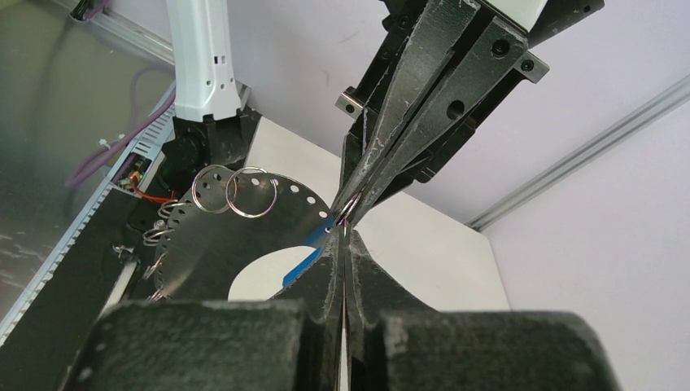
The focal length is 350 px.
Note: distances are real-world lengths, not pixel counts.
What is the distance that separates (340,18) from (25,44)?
480mm

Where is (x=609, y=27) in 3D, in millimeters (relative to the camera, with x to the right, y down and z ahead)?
(486, -312, 644)

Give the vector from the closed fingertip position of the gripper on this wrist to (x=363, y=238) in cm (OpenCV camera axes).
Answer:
(3.2, 6.6, 53.8)

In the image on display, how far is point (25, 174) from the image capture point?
39.8cm

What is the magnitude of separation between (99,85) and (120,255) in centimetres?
29.0

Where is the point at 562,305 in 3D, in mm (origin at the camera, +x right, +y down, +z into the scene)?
(468, 238, 758)

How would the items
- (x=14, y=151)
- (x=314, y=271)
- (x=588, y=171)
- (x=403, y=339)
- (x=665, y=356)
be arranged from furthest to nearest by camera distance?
(x=588, y=171), (x=665, y=356), (x=14, y=151), (x=314, y=271), (x=403, y=339)

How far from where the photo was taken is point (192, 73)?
15.25 inches

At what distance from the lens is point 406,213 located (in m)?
0.83

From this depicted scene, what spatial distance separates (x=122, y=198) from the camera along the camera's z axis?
17.57 inches

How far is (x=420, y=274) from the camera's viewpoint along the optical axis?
72.4 cm

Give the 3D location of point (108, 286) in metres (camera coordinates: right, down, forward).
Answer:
(-0.264, 0.100, 0.384)

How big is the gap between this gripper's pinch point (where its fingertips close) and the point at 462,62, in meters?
0.10

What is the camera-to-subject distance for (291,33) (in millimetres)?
661

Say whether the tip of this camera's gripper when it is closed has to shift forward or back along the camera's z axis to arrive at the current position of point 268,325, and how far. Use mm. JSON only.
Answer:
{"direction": "back", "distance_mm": 117}

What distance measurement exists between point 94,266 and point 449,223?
0.76 metres

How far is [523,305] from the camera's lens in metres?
0.83

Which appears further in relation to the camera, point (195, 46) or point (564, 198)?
point (564, 198)

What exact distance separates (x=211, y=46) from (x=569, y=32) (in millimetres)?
641

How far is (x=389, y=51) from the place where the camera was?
0.19 metres

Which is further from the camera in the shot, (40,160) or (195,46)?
(40,160)

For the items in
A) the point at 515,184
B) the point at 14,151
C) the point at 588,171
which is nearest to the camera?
the point at 14,151

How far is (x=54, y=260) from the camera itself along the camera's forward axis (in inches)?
14.47

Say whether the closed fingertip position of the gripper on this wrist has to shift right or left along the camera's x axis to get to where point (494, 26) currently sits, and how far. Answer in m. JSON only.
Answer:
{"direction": "right", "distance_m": 0.066}

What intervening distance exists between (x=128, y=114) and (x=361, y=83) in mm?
462

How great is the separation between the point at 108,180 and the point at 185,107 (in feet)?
0.52
